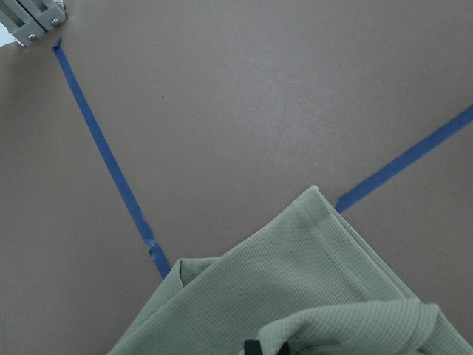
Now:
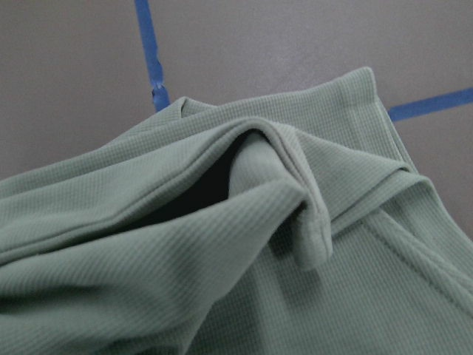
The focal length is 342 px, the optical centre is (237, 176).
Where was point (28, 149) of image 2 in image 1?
[69, 335]
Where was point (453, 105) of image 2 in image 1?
[386, 178]
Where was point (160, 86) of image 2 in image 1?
[154, 244]
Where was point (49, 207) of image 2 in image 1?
out of view
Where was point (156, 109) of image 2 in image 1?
[156, 266]
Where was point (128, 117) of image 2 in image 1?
[137, 280]
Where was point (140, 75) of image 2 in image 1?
[135, 239]
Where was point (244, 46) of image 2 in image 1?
[207, 185]
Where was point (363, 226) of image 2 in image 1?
hidden
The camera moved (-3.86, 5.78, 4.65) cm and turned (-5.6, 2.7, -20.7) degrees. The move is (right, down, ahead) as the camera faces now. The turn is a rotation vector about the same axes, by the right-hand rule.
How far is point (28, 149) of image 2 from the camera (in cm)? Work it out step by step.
Same point in image 1: (69, 335)
Lens distortion: small
With the camera's turn undone = (69, 335) rotated by (5.6, -2.7, 20.7) degrees = (15, 229)
Parallax in y = 229 - 149 = 80 px
Pixels from centre = 229 - 176 = 53 px
Depth = (focal length * move down - pixels from centre * move ahead) / parallax = (342 * 5.78 - 53 * 4.65) / 80 = (1976.76 - 246.45) / 80 = 1730.31 / 80 = 21.6 cm
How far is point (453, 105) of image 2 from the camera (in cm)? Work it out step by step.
Same point in image 1: (386, 178)
Lens distortion: small
With the camera's turn undone = (386, 178) rotated by (5.6, -2.7, 20.7) degrees = (363, 194)
Parallax in x = 363 - 453 = -90 px
Pixels from centre = 363 - 237 = 126 px
Depth = (focal length * move right - pixels from centre * move ahead) / parallax = (342 * (-3.86) - 126 * 4.65) / (-90) = (-1320.12 - 585.9) / (-90) = -1906.02 / (-90) = 21.2 cm
